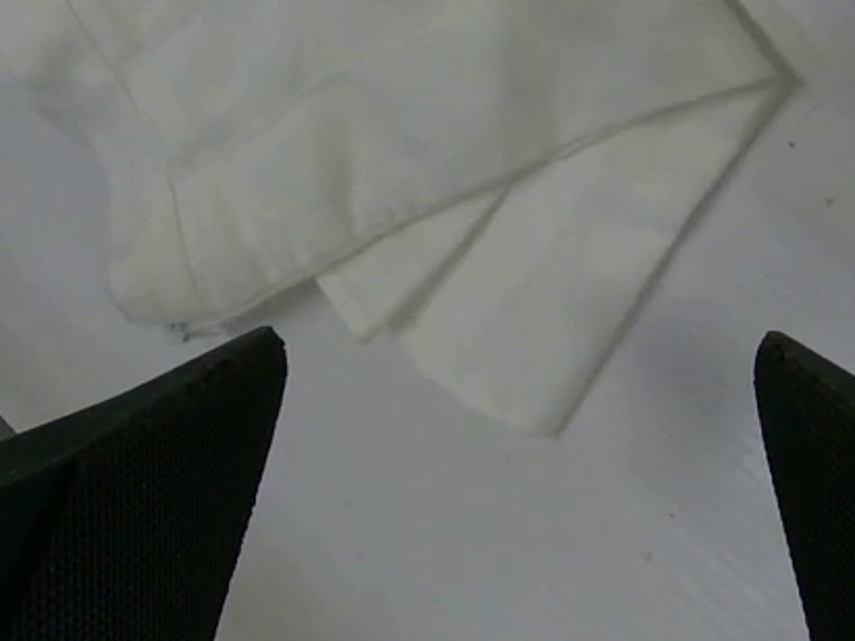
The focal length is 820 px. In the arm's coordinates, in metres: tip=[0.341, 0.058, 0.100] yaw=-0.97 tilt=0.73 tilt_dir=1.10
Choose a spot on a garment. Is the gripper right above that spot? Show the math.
Garment: at (352, 11)
Where the gripper would land: (649, 245)
Gap right in the picture: about -0.084 m
Gap up in the picture: about 0.062 m
Picture right, in the arm's axes = (cos(yaw), sin(yaw)) = (cos(-0.97), sin(-0.97)) = (0.565, -0.825)
Picture up, in the arm's axes = (-sin(yaw), cos(yaw)) = (0.825, 0.565)
Move = gap right * picture right + gap up * picture up = -0.084 * (0.565, -0.825) + 0.062 * (0.825, 0.565) = (0.004, 0.104) m
Goal = tip + move = (0.341, 0.058) + (0.004, 0.104) = (0.345, 0.162) m
Distance to move = sqrt(0.004^2 + 0.104^2) = 0.104 m
Lined up (within 0.02 m)? 0.104 >= 0.02, so no
